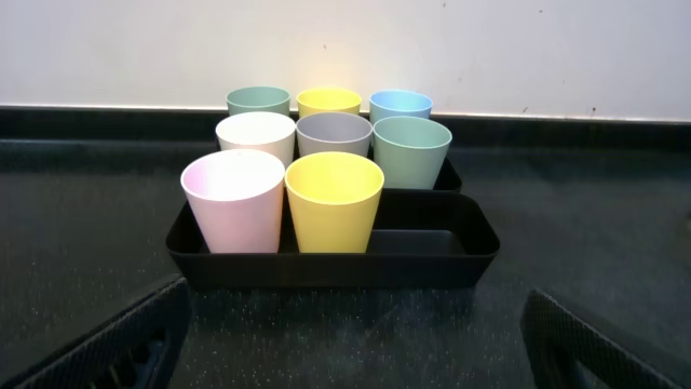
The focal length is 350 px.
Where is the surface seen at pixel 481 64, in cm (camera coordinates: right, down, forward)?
(18.6, -17.0, 45.2)

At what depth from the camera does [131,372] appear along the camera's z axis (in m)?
0.076

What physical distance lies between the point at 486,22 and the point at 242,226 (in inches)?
15.24

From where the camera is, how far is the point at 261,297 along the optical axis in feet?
0.900

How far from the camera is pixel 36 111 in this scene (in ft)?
1.454

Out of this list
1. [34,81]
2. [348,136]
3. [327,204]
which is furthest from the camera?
[34,81]

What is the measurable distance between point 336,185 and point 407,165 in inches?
2.66

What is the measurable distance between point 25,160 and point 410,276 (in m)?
0.483

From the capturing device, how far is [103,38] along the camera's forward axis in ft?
1.367

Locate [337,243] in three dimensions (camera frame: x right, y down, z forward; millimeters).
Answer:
(0, 35, 256)

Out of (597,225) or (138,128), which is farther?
(138,128)

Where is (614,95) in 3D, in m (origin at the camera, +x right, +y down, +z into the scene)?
(0.385, -0.138, 0.481)

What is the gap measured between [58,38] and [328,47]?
0.323 meters

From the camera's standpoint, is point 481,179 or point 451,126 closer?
point 481,179

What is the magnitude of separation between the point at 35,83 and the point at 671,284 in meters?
0.722

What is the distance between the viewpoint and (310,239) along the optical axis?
26.1 cm

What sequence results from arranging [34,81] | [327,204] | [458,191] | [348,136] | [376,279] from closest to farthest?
[327,204] → [376,279] → [458,191] → [348,136] → [34,81]

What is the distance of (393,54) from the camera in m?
0.441

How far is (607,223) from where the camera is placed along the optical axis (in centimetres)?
37.4

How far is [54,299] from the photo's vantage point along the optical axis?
10.41 inches

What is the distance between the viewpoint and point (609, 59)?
1.498 ft

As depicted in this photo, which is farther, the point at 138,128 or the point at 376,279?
the point at 138,128

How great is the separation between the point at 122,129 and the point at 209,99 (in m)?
0.123
